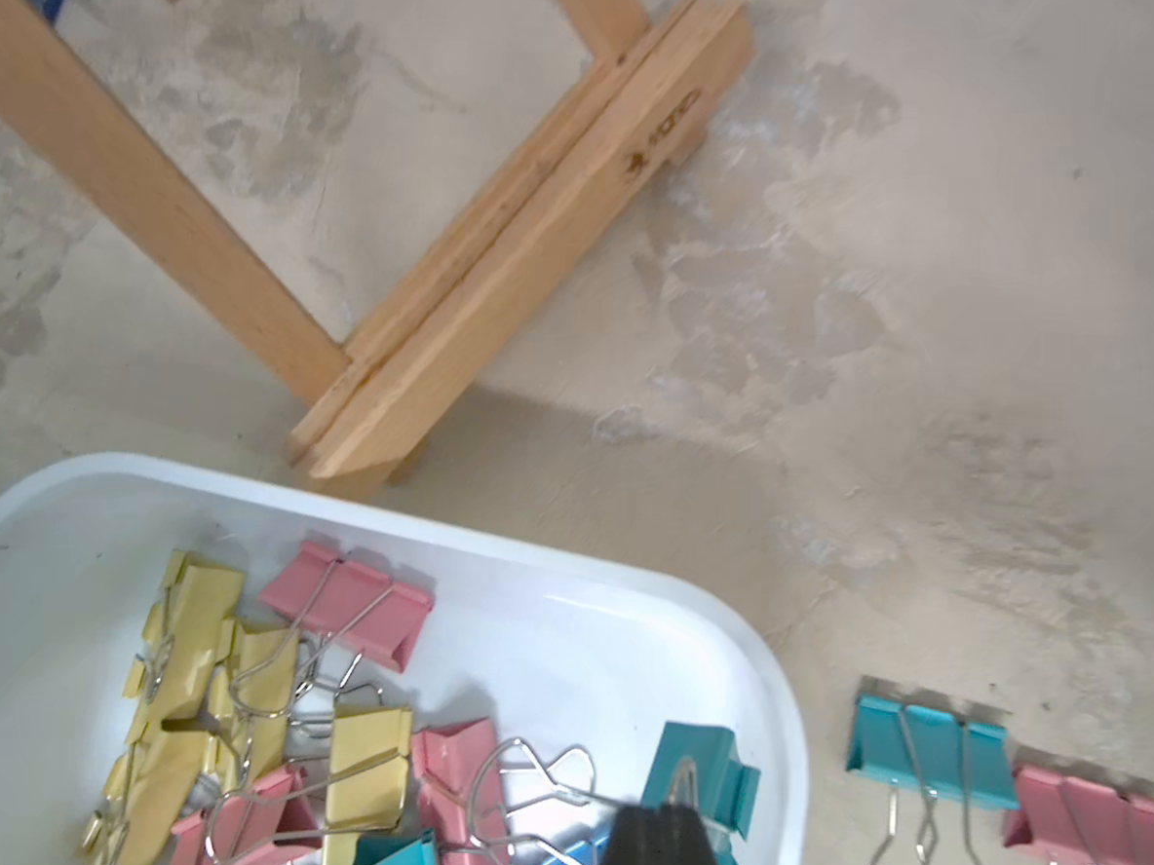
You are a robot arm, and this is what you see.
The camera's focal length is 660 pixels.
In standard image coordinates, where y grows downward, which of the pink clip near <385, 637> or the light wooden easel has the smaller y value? The light wooden easel
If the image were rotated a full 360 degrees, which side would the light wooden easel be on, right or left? Left
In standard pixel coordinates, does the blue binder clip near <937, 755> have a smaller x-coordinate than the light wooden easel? No
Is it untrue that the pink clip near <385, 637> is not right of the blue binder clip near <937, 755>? No
